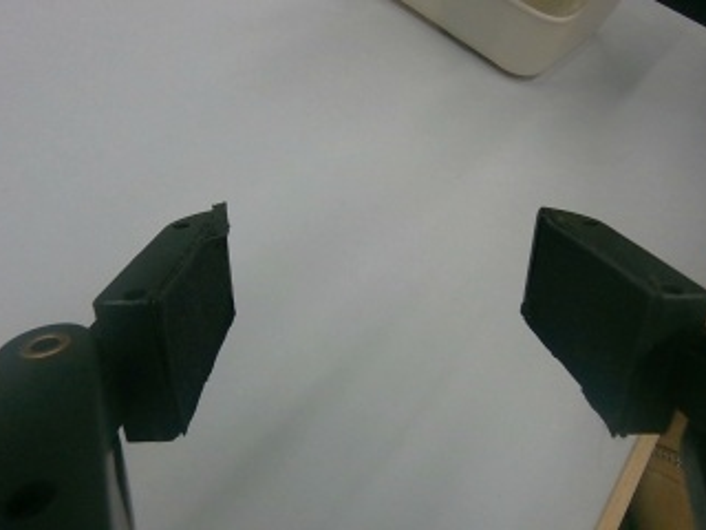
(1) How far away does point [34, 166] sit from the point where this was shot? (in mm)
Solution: About 231 mm.
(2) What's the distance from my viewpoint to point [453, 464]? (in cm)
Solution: Somewhere near 19.1 cm.
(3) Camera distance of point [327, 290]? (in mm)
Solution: It's 224 mm away.
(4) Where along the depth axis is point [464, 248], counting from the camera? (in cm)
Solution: About 25.2 cm from the camera.
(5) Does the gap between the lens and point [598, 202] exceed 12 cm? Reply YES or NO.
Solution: YES
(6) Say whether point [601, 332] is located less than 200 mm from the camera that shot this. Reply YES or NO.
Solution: YES
